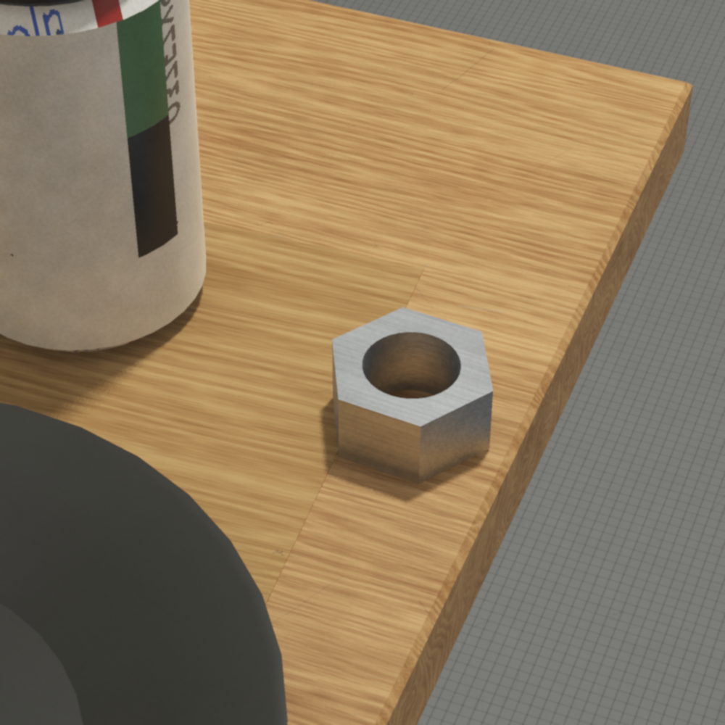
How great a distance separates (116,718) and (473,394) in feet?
0.398

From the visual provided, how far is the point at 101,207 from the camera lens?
1.637 ft

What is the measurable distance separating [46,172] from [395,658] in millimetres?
145

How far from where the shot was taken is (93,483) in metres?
0.477

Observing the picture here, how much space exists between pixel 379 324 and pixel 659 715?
1172 mm

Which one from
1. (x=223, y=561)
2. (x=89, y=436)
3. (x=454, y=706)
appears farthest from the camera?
(x=454, y=706)

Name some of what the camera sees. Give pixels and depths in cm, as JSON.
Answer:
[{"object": "nut", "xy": [411, 424], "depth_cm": 48.8}]

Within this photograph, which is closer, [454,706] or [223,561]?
[223,561]

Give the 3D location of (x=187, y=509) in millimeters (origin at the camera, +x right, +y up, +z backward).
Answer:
(-41, -34, -467)

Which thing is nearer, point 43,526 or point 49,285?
point 43,526

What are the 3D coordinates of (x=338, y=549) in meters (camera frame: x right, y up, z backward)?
(-0.006, -0.045, -0.485)

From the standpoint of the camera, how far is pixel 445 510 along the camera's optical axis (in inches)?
19.48

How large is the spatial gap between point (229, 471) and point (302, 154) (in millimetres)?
135

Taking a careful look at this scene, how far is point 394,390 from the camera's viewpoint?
525 millimetres

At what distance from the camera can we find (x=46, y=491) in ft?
1.571

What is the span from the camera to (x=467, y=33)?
236.1cm

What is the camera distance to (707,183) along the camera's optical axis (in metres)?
2.147

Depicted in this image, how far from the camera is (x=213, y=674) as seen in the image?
437 millimetres
